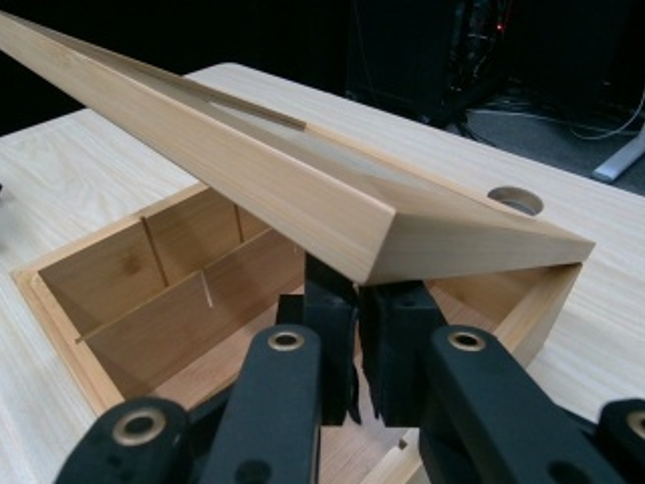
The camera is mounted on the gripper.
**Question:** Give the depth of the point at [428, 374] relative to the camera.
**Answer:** 7.1cm.

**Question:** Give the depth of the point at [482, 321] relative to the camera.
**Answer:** 30.0cm.

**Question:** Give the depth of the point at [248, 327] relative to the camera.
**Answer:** 29.9cm.

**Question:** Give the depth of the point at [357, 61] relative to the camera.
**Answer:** 183.4cm.

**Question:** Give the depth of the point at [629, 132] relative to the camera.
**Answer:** 190.9cm.

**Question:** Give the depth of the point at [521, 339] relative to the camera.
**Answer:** 20.4cm.

